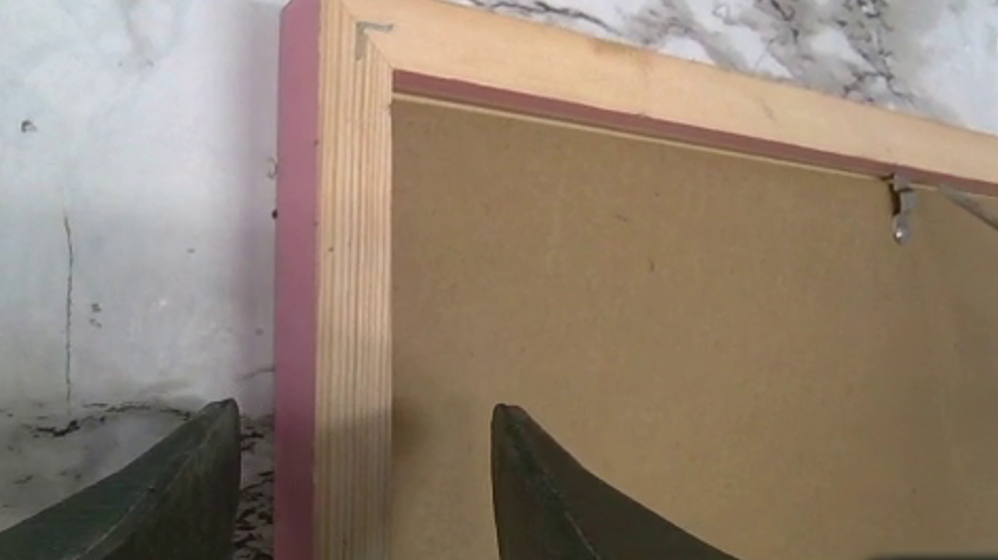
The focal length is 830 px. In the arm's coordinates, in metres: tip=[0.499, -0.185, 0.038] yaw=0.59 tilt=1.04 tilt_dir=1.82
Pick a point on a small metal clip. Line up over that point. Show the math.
Small metal clip: at (906, 201)
Spot straight below the gripper: (365, 423)
Error right in the image: about 0.181 m
Error up in the image: about 0.060 m
Image right, in the arm's axes = (cos(yaw), sin(yaw)) = (cos(0.59), sin(0.59)) = (0.831, 0.556)
Image up, in the arm's axes = (-sin(yaw), cos(yaw)) = (-0.556, 0.831)
Move = error right * image right + error up * image up = 0.181 * (0.831, 0.556) + 0.060 * (-0.556, 0.831) = (0.117, 0.150) m
New position = tip + move = (0.499, -0.185) + (0.117, 0.150) = (0.616, -0.035) m
Distance to move = sqrt(0.117^2 + 0.150^2) = 0.190 m
Lined up already (within 0.02 m)? 0.190 >= 0.02, so no
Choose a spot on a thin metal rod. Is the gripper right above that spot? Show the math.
Thin metal rod: at (956, 197)
Spot straight below the gripper: (365, 423)
Error right in the image: about 0.209 m
Error up in the image: about 0.064 m
Image right, in the arm's axes = (cos(yaw), sin(yaw)) = (cos(0.59), sin(0.59)) = (0.831, 0.556)
Image up, in the arm's axes = (-sin(yaw), cos(yaw)) = (-0.556, 0.831)
Move = error right * image right + error up * image up = 0.209 * (0.831, 0.556) + 0.064 * (-0.556, 0.831) = (0.138, 0.169) m
New position = tip + move = (0.499, -0.185) + (0.138, 0.169) = (0.637, -0.016) m
Distance to move = sqrt(0.138^2 + 0.169^2) = 0.218 m
Lined up (within 0.02 m)? 0.218 >= 0.02, so no
